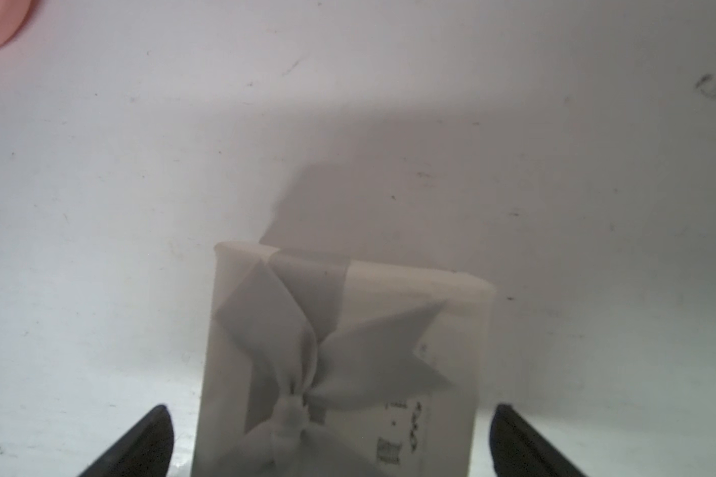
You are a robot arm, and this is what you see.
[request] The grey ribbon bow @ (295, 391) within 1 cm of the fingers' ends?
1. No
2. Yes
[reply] 1. No
